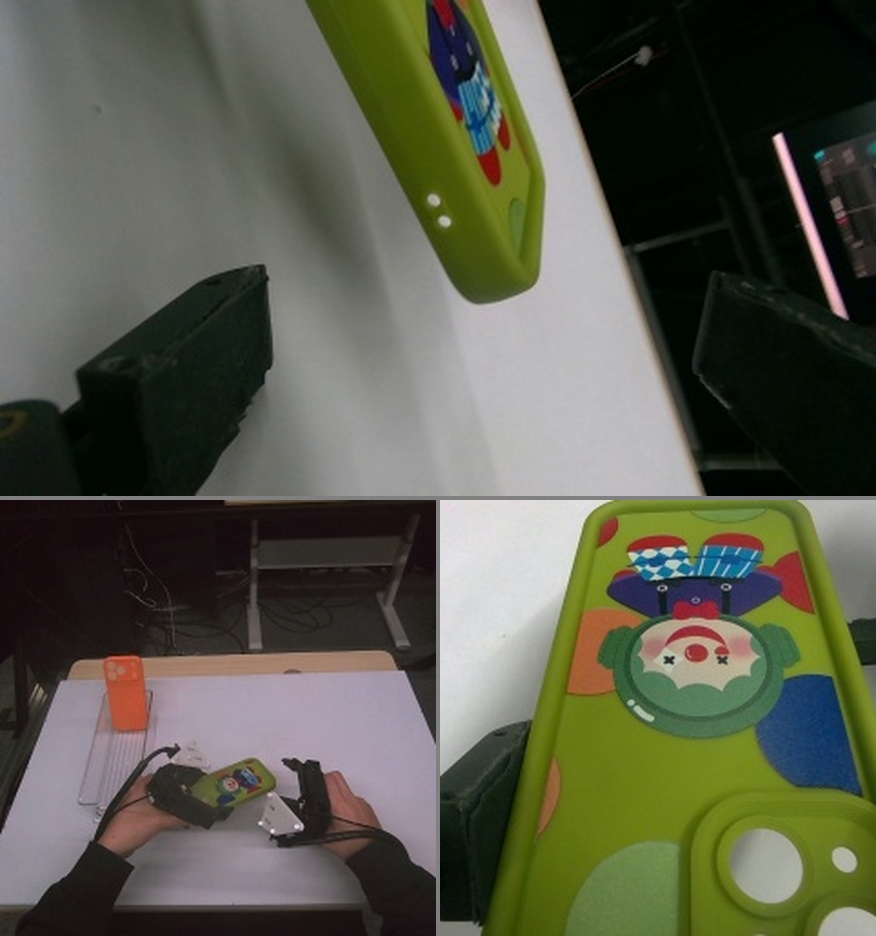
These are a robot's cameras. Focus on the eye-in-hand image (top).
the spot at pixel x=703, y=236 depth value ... 57.5 in
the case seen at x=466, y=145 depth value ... 3.3 in
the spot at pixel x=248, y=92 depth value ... 5.5 in
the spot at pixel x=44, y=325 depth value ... 3.4 in
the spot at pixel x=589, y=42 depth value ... 56.5 in
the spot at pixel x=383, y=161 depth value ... 7.2 in
